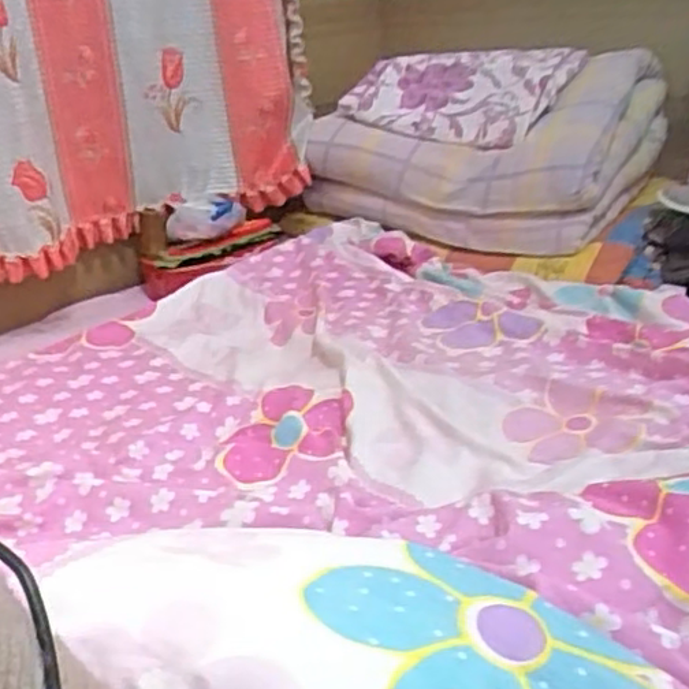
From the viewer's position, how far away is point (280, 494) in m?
0.842

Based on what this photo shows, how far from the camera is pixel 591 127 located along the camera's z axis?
1.415m

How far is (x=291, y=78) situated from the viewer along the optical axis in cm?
172.1

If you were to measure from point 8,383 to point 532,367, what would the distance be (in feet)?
2.402

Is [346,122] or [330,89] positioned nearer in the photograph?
[346,122]

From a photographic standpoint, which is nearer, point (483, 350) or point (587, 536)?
point (587, 536)

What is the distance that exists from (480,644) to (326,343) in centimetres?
71.8

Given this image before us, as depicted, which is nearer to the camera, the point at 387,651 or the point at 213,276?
the point at 387,651

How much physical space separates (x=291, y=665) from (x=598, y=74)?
53.13 inches

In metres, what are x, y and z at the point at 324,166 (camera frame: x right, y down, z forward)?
(-0.041, -0.367, 1.715)

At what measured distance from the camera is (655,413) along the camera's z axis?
3.007 ft

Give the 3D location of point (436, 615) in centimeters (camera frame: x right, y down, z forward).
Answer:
(5.4, 15.8, 47.5)

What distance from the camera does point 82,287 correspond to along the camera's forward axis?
5.588 feet

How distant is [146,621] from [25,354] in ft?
3.083

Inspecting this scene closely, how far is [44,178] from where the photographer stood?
53.90 inches

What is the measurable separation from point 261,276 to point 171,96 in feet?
1.310

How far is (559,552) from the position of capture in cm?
58.2

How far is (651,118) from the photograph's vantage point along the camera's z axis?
1.536 meters

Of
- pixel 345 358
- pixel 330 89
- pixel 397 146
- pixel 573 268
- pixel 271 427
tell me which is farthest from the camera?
pixel 330 89

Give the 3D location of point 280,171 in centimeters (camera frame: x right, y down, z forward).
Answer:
(-13.0, -35.1, 168.9)

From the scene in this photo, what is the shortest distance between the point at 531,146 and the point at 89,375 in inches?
33.04

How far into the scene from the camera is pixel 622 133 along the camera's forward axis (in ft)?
4.776

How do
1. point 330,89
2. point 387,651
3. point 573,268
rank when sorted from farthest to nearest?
point 330,89 > point 573,268 > point 387,651
